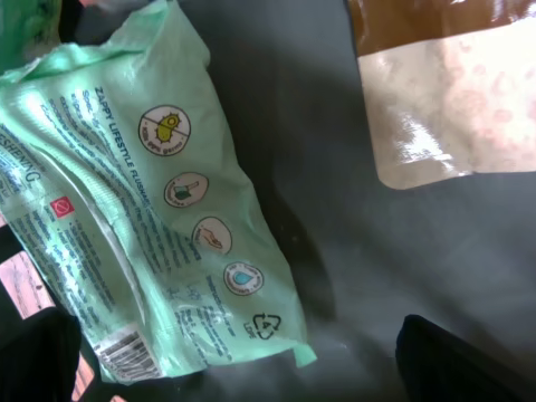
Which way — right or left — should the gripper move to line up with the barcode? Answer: Left.
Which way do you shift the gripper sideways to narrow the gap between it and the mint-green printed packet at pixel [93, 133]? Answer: Left.
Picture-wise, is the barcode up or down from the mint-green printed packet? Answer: Down.
